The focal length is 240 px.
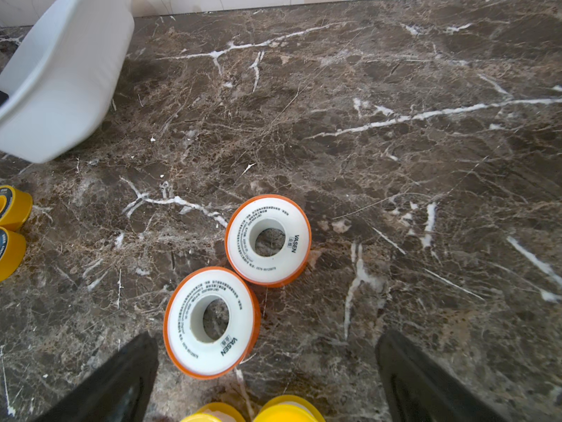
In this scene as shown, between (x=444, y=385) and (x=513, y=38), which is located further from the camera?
(x=513, y=38)

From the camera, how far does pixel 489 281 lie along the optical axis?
0.184 metres

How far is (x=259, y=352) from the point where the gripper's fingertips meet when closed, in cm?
10.4

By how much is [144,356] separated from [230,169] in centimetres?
19.2

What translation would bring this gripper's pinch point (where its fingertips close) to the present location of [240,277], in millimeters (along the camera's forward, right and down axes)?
(89, -27, -2)

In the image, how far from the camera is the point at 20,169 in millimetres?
299

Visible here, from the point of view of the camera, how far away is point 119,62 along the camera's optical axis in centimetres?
28.0

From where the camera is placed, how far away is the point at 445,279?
7.41 inches

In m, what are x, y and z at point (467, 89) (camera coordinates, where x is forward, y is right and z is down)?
(0.252, 0.190, -0.116)

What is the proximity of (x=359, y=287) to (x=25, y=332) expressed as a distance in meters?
0.311

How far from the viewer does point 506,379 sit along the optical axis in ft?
0.531

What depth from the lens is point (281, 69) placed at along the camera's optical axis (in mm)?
302

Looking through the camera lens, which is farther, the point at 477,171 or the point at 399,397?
the point at 477,171

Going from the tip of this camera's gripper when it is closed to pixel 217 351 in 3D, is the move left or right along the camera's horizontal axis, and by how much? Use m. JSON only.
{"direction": "left", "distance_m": 0.041}

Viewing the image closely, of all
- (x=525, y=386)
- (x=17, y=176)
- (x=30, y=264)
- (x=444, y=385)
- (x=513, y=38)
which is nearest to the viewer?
(x=444, y=385)

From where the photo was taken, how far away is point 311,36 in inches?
12.56

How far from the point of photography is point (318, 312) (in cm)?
19.0

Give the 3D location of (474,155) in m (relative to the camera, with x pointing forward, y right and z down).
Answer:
(0.224, 0.174, -0.047)

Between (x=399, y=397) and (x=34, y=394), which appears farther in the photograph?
(x=34, y=394)

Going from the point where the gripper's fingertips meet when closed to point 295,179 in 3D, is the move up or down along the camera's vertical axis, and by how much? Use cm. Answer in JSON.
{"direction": "up", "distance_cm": 7.9}

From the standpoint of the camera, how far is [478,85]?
0.827 feet

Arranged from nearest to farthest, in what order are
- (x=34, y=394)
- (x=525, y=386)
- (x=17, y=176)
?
(x=525, y=386) → (x=34, y=394) → (x=17, y=176)

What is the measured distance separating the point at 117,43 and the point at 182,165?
16.6 centimetres

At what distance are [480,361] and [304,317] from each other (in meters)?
0.119

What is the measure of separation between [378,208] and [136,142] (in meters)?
0.290

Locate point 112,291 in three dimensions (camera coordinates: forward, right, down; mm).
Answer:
(216, -162, 72)

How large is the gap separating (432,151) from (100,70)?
0.360 metres
